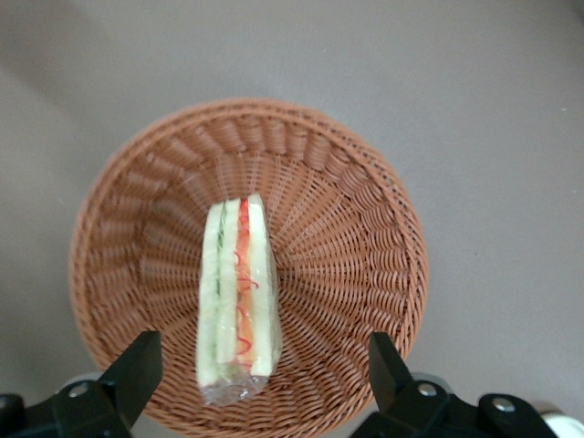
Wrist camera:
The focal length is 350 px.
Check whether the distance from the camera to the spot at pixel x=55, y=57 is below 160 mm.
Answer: No.
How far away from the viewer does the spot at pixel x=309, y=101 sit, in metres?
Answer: Approx. 0.330 m.
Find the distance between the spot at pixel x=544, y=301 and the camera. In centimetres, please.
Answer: Approx. 35.3 cm.
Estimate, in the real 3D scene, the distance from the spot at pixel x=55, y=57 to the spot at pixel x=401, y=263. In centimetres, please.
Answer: Approx. 36.2 cm.
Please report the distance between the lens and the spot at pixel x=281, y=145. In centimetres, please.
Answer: Approx. 31.2 cm.
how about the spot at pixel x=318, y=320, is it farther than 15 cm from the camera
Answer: Yes.
